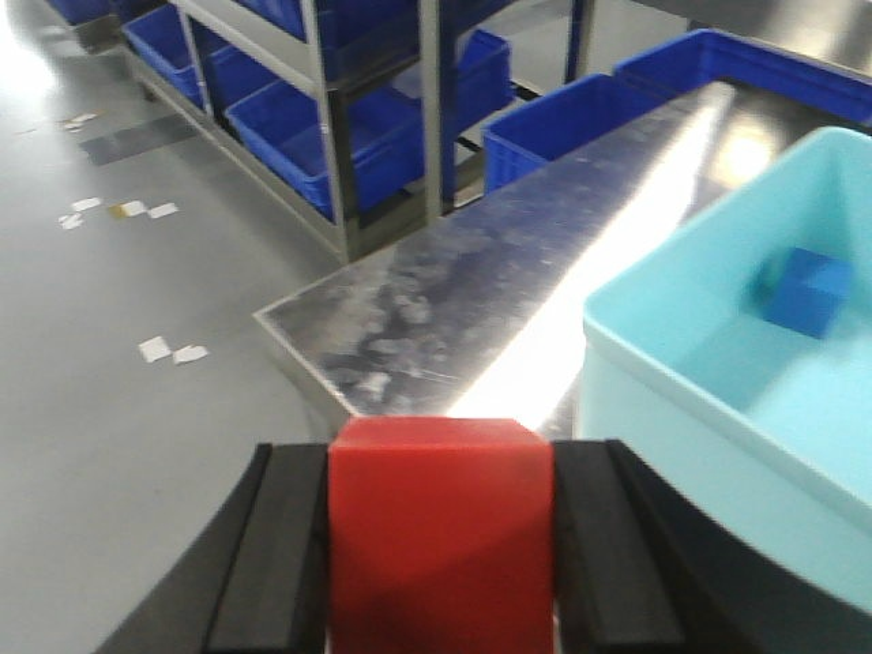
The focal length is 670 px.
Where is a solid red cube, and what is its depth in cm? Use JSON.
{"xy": [443, 504], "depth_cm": 10.1}
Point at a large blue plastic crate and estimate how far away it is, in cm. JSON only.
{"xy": [537, 132], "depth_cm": 115.6}
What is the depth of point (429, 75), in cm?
102.0
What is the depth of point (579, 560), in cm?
8.5
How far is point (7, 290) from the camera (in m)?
1.561
